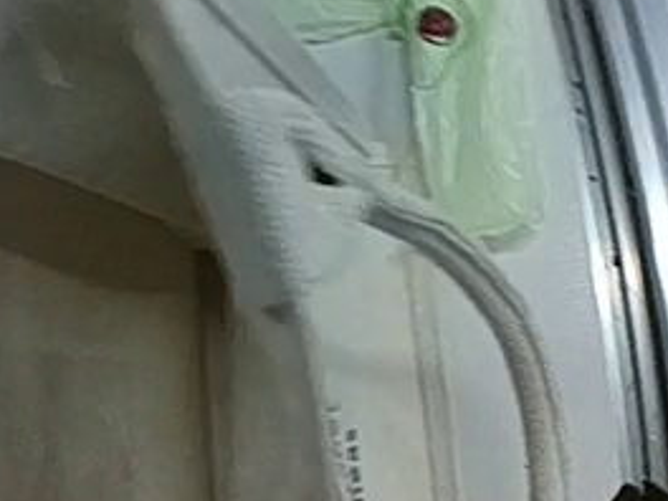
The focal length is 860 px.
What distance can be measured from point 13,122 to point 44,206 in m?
0.10

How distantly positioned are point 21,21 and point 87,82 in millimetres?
31

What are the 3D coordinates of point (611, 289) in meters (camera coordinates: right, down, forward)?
(0.133, 0.021, 0.404)

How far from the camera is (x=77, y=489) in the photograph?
30.7cm

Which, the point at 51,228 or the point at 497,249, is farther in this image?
the point at 497,249

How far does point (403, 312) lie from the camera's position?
0.43 m

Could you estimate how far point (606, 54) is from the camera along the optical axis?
0.42 meters

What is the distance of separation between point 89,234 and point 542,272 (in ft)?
0.71

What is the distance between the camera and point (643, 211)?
15.84 inches

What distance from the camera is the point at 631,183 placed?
0.41 metres

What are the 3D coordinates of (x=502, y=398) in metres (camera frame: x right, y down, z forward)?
(0.081, 0.073, 0.411)

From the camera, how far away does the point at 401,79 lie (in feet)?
1.45

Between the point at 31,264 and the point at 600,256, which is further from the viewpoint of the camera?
the point at 600,256

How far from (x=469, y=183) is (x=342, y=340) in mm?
100

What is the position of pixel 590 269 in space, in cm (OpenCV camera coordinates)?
(12.4, 1.2, 40.9)

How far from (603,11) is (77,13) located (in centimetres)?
31.4

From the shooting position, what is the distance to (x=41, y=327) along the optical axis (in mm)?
302

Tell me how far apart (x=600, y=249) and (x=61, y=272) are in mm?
250

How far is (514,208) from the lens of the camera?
41.5cm

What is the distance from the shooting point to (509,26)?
1.429ft

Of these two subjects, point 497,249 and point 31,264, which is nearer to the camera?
point 31,264
